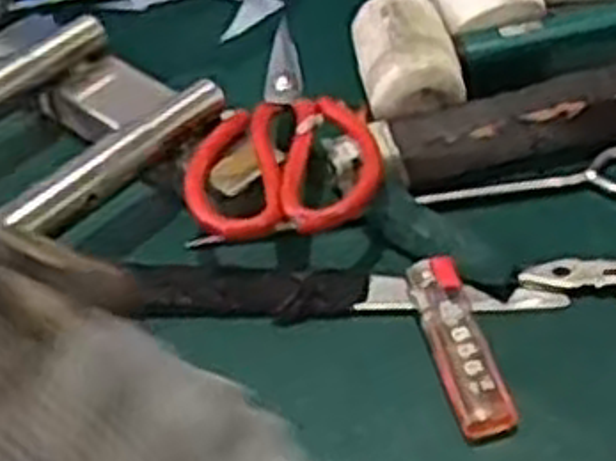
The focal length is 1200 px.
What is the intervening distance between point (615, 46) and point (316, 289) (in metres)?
0.202

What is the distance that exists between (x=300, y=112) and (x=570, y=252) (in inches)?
5.76

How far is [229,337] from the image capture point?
0.506 metres

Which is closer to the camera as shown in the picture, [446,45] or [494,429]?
[494,429]

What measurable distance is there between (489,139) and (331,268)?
9.7 cm

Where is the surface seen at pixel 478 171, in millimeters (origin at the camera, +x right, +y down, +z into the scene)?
(80, -28, 562)

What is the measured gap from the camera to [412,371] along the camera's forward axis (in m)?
0.486

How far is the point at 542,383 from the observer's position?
47.6cm

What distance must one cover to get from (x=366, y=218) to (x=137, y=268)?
4.18 inches

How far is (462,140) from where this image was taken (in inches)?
21.84

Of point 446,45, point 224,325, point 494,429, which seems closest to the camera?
point 494,429

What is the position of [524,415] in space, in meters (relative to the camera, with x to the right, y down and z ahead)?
(0.085, 0.073, 0.467)

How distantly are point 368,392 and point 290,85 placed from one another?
6.90 inches

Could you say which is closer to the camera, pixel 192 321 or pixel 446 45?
pixel 192 321

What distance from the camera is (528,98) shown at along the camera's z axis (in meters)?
0.571

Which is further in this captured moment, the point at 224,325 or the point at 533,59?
the point at 533,59

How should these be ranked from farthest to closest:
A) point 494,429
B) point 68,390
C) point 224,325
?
point 224,325, point 494,429, point 68,390

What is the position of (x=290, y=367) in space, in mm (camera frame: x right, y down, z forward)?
(-7, 56, 494)

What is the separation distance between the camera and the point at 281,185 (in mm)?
538

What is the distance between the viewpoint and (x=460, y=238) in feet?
1.746

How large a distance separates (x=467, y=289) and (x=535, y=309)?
0.030m

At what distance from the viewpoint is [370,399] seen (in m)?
0.479

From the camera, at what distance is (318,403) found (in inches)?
18.90
